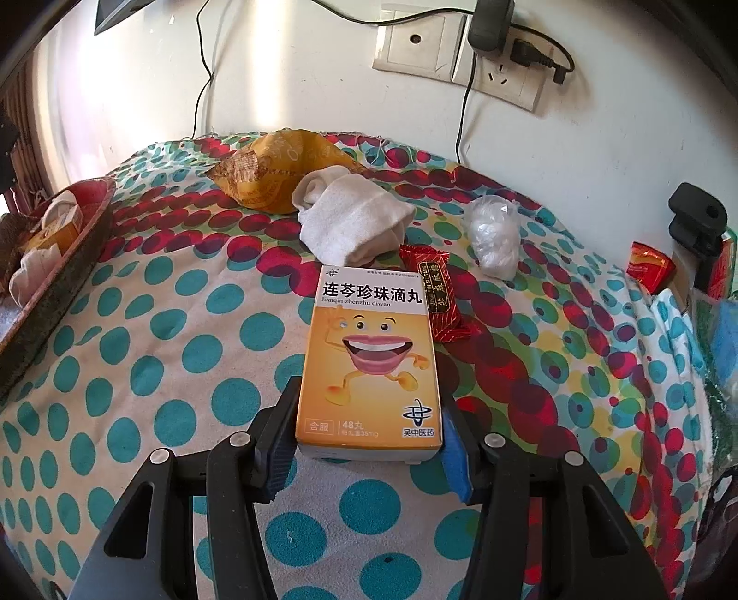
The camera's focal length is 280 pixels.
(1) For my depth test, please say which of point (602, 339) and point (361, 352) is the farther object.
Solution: Point (602, 339)
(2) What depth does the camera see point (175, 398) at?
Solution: About 4.6 inches
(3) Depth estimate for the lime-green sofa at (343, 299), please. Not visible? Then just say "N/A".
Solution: N/A
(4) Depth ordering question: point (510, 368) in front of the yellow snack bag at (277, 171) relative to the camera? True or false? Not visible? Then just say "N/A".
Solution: True
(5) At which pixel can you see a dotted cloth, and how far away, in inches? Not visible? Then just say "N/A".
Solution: (139, 323), 5.5 inches
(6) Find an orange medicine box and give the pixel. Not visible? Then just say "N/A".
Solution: (369, 351)
